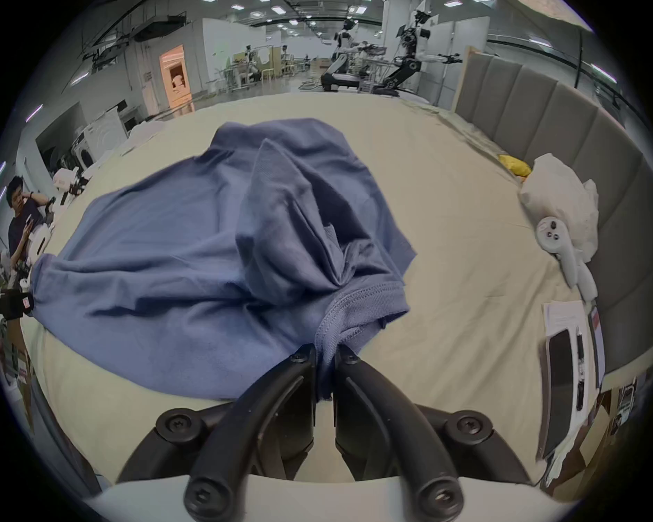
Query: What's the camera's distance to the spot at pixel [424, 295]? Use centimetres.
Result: 15.2 centimetres
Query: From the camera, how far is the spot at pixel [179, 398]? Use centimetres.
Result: 9.8 centimetres
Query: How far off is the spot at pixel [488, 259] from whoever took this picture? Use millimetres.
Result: 174 millimetres
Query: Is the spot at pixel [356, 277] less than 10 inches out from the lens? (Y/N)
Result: Y
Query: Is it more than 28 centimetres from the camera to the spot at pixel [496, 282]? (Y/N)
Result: N
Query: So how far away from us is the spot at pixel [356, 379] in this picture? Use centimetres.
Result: 7.0 centimetres
